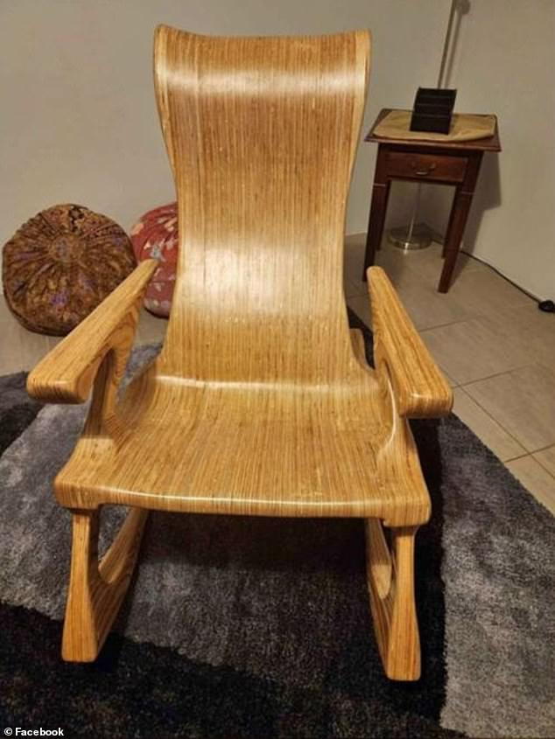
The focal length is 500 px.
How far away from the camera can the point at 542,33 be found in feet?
5.31

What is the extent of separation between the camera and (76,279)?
59.8 inches

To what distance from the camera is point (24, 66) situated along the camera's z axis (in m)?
1.52

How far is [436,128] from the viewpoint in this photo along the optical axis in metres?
1.61

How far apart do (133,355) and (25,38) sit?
3.26 feet

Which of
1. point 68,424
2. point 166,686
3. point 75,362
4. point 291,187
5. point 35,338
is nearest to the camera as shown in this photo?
point 75,362

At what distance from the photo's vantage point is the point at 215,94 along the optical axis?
35.6 inches

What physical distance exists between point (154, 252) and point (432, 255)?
1177mm

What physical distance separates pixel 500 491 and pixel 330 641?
0.53 metres

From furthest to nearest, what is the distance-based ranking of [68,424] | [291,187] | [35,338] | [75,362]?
[35,338] → [68,424] → [291,187] → [75,362]

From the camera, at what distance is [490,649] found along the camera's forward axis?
856 mm

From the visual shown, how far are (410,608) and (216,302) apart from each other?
2.07 ft

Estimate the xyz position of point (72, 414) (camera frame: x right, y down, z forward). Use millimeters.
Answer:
(-537, 119, 1305)

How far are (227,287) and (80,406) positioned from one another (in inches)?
24.7

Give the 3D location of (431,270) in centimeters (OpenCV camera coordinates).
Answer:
(62, -40, 202)

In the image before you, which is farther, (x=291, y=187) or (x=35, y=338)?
(x=35, y=338)

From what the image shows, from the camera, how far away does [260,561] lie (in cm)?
99

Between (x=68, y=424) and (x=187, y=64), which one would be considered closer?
(x=187, y=64)

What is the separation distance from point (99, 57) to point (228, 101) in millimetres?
965

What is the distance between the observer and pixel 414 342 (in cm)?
73

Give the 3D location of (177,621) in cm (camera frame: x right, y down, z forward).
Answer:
(-18, 45, 89)

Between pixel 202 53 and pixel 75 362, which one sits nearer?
pixel 75 362

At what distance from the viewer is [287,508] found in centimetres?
68
